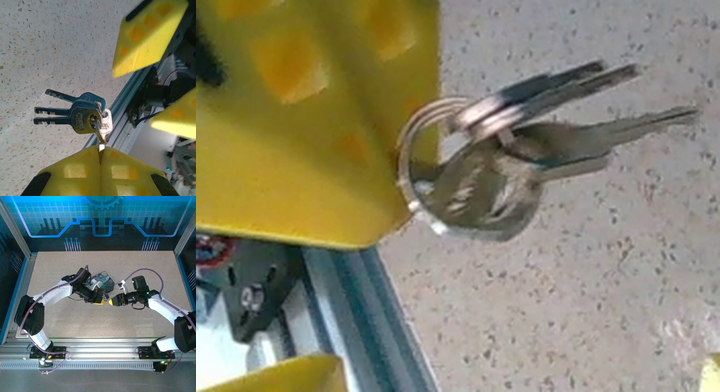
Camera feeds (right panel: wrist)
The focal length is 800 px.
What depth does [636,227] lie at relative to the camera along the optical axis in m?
0.274

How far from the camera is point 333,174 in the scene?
0.113m

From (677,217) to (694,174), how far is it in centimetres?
1.5

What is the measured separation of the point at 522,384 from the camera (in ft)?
1.000

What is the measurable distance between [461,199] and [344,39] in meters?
0.029

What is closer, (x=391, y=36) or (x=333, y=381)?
(x=333, y=381)

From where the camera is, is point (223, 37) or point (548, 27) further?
point (548, 27)

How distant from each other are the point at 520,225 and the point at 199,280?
46.5 centimetres

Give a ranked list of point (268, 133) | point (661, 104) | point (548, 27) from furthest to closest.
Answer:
1. point (548, 27)
2. point (661, 104)
3. point (268, 133)

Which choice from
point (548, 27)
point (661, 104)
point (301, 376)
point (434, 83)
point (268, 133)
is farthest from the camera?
point (548, 27)

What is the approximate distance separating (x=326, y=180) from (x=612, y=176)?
187 mm

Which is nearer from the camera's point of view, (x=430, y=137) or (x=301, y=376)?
(x=301, y=376)

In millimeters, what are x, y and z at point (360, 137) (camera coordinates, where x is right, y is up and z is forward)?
(-14, 9, 116)

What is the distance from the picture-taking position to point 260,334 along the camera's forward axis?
1.548ft

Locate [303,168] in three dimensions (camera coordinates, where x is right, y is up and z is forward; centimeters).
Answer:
(-2.1, 0.4, 11.1)

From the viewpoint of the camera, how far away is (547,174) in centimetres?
10.8

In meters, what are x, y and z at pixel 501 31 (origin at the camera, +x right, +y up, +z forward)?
(0.020, 0.073, 0.350)

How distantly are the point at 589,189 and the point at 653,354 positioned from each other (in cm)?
6.4

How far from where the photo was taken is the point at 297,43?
11.3 centimetres

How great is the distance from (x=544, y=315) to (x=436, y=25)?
0.189 meters

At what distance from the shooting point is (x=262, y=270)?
0.463 metres

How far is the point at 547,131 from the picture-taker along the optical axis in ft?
0.358

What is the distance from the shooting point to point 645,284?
0.879ft
